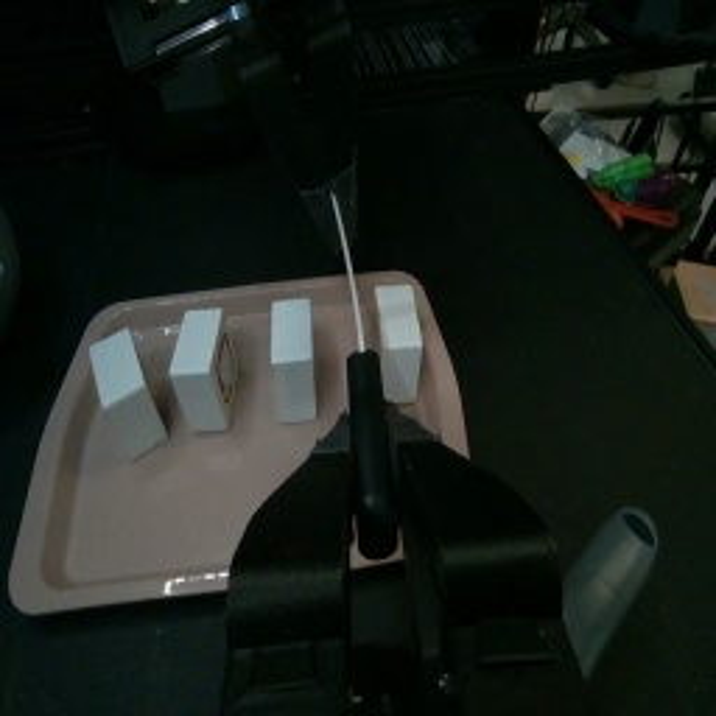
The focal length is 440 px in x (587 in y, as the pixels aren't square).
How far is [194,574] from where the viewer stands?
7.60 inches

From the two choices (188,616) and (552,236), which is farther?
(552,236)

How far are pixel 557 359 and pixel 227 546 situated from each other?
197 mm

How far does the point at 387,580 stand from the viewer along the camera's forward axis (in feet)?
0.643

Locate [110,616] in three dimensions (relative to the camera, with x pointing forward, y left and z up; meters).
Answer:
(0.190, 0.109, -0.084)

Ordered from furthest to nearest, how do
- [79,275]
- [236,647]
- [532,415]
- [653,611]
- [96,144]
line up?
[96,144], [79,275], [532,415], [653,611], [236,647]

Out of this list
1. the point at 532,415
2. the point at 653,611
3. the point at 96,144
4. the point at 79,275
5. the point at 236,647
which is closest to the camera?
the point at 236,647

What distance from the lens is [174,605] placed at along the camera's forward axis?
0.631ft

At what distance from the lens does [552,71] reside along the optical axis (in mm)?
408

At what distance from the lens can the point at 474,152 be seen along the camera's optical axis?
14.58 inches

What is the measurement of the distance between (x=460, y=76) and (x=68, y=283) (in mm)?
345

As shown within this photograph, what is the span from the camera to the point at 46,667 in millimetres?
181

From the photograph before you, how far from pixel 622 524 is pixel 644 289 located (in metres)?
0.157

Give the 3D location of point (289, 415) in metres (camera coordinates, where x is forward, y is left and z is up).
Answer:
(0.229, 0.036, -0.021)

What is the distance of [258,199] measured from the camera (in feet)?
1.123

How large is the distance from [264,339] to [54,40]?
39.5 centimetres

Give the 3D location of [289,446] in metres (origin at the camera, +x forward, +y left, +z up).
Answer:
(0.229, 0.036, -0.033)

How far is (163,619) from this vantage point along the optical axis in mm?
189

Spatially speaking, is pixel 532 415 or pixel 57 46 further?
pixel 57 46

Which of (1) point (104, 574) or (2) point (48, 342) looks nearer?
(1) point (104, 574)

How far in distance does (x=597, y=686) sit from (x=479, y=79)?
0.372 metres

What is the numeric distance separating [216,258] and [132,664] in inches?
7.71

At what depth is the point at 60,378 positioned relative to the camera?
0.257m
